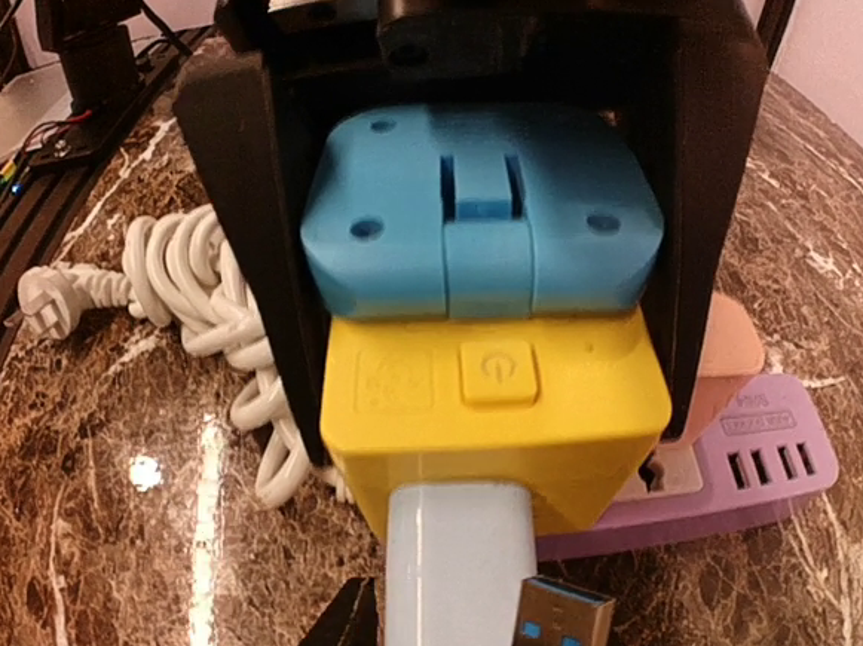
(1) Would `dist(the purple power strip located at 767,459) > dist(the black USB connector located at 562,624)` evaluate to true, with dist measured from the camera?
Solution: yes
(2) Suppose a cable pulls the black USB connector located at 562,624 and the purple power strip located at 767,459 toward the lens at the same speed. Does the purple power strip located at 767,459 arrive first?
Solution: no
(3) Of the black USB connector located at 562,624 or the purple power strip located at 767,459, which one would someone be wrong to call the one on the right in this photo?
Solution: the black USB connector
(4) If something is placed just right of the black USB connector located at 562,624 in the picture, is it on the side of the black USB connector located at 562,624 that faces the purple power strip located at 767,459?
Solution: yes
